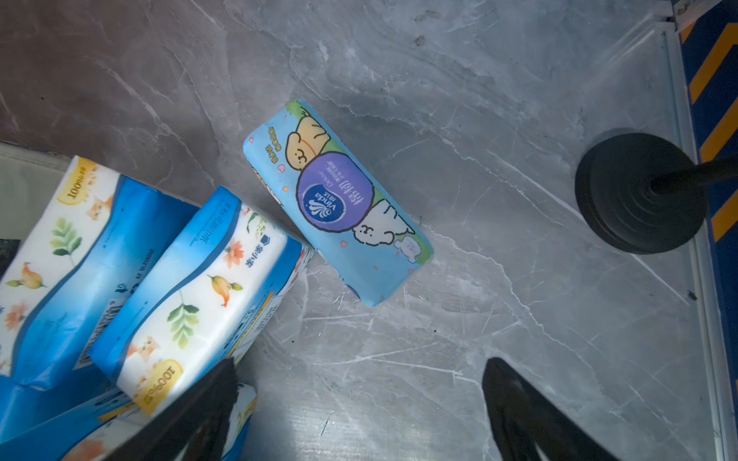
[request] When the pale blue pack located at column 339, row 203 is spotted before the blue-white pack located at column 192, row 288 during a straight side-to-side glance across the photo, toward which side, right or left, is the glance moving?
[reply] Left.
[request] Suppose the blue-white pack located at column 192, row 288 gets packed so it sits right over the pale blue pack located at column 339, row 203. In the photo, does the blue-white pack located at column 192, row 288 move left or right?
[reply] Right.
